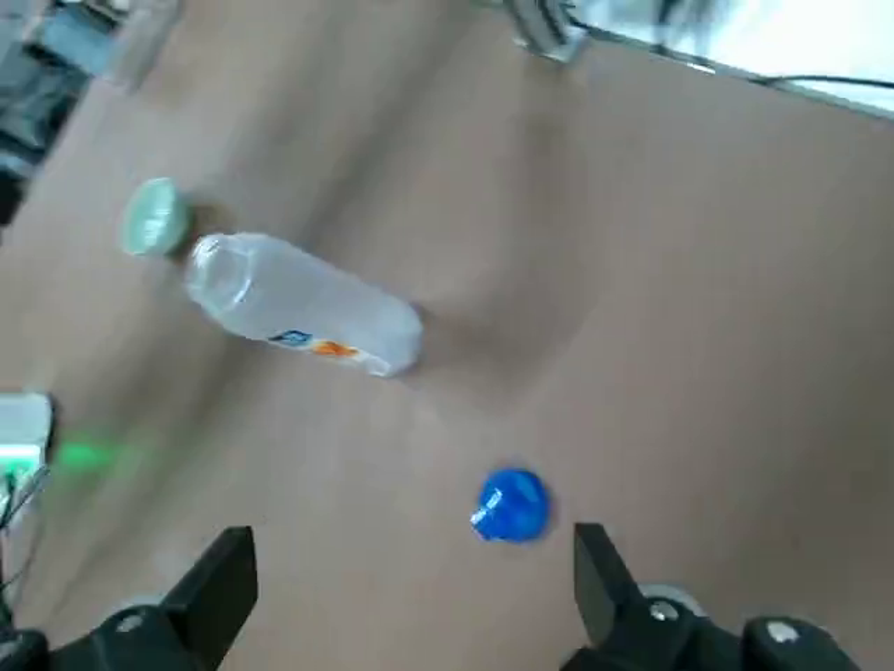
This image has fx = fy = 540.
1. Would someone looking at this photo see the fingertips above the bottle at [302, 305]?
No.
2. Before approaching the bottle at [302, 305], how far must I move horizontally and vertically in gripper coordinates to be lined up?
Go 11.5cm left and 4.7cm up.
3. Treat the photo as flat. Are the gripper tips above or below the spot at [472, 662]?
In the photo, the gripper tips are above the spot at [472, 662].
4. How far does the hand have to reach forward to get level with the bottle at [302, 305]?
30.2cm.
